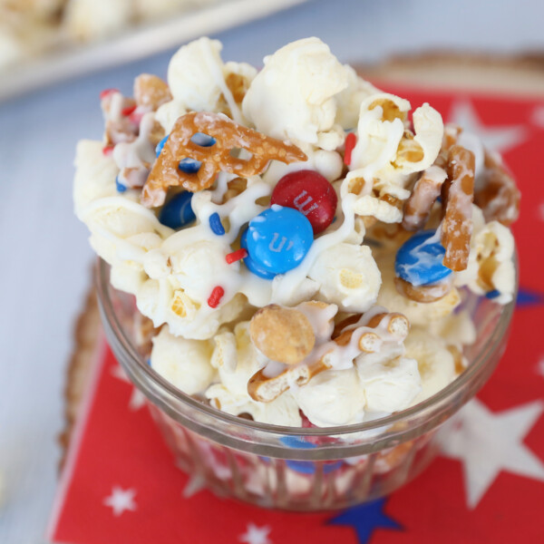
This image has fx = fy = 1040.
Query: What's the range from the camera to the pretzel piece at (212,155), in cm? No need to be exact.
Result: 20
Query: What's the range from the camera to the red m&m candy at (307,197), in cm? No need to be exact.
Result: 20
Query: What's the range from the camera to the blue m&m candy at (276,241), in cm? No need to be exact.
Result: 19
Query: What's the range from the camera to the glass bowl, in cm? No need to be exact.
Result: 21
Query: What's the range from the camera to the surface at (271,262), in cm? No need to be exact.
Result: 19
